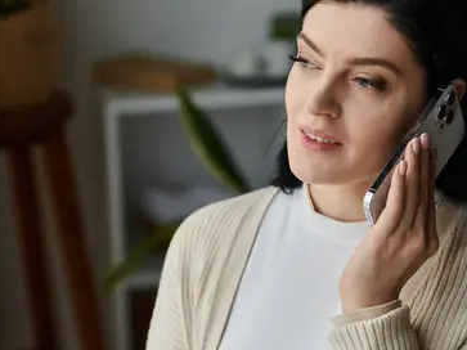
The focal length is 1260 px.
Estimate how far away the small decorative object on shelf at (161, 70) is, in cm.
265.6
